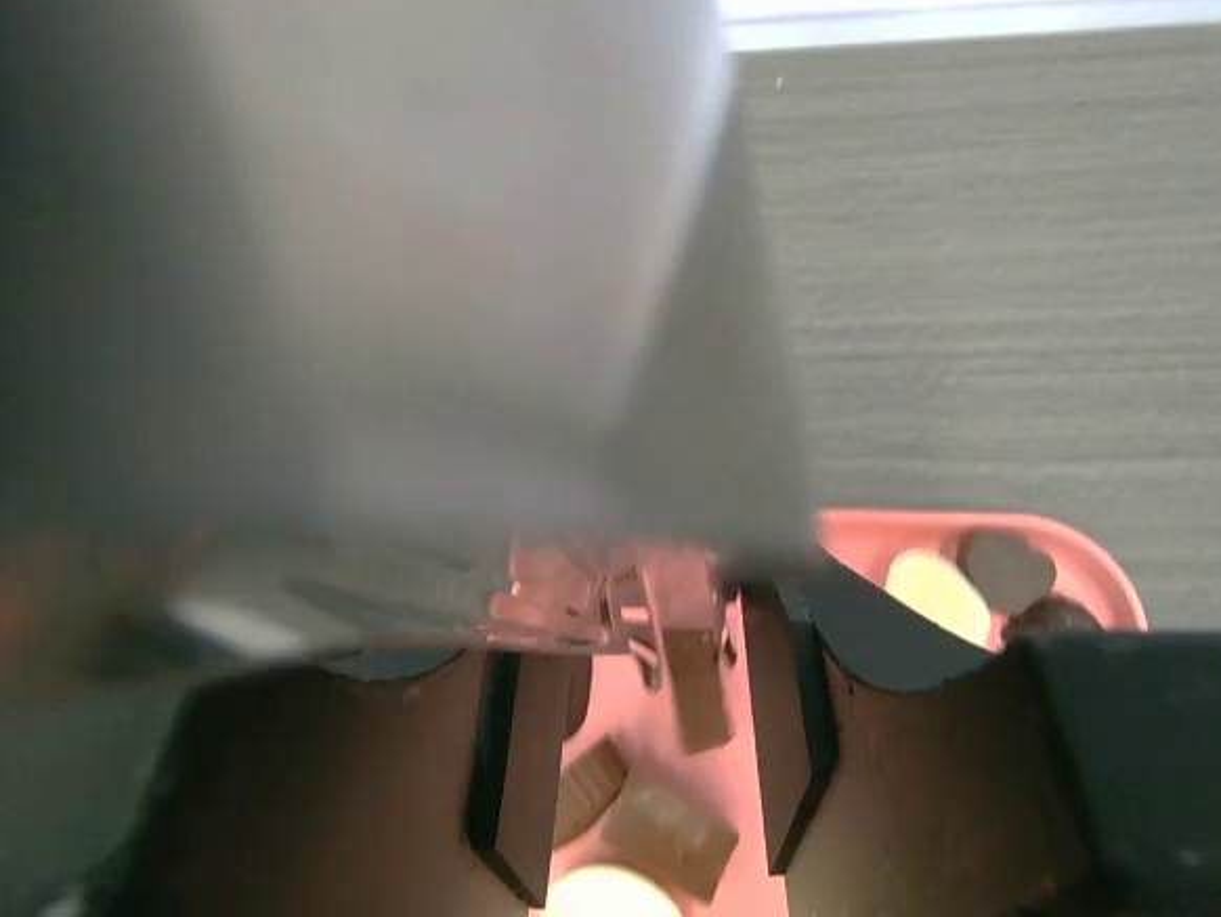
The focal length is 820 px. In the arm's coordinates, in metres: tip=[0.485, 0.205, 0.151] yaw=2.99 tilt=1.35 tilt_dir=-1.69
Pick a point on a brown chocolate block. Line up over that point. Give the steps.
Brown chocolate block: at (659, 832)
Going straight down, the gripper lands at: (725, 652)
Gap right in the image ≈ -0.018 m
Gap up in the image ≈ -0.051 m
Image right, in the arm's axes = (cos(yaw), sin(yaw)) = (cos(2.99), sin(2.99)) = (-0.989, 0.151)
Image up, in the arm's axes = (-sin(yaw), cos(yaw)) = (-0.151, -0.989)
Move = gap right × image right + gap up × image up = -0.018 × (-0.989, 0.151) + (-0.051) × (-0.151, -0.989) = (0.026, 0.048) m
Target = tip + move = (0.485, 0.205) + (0.026, 0.048) = (0.511, 0.253) m
Distance to move = √(0.026² + 0.048²) = 0.055 m
Lined up before moving (within 0.02 m)? 0.055 ≥ 0.02, so no
